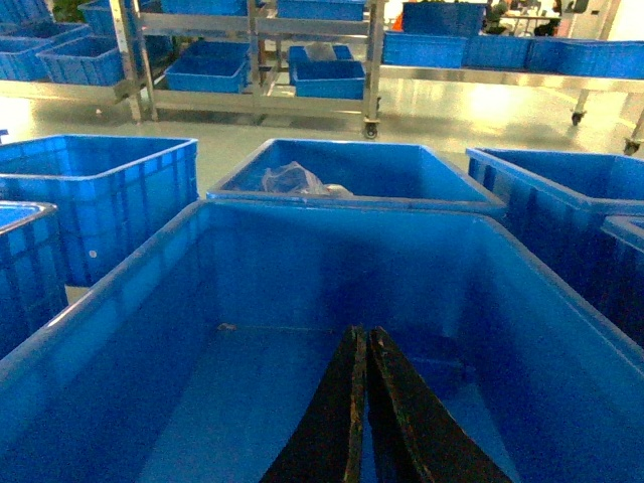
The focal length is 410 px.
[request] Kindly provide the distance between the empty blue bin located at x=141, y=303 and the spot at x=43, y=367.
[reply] 3.9 inches.
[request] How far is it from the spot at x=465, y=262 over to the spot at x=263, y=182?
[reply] 15.6 inches.
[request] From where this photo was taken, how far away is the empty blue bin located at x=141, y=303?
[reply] 11.7 inches.
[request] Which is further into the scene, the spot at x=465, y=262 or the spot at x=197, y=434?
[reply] The spot at x=465, y=262.
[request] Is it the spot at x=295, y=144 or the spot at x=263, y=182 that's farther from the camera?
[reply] The spot at x=295, y=144.
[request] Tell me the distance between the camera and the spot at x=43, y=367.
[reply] 7.8 inches.
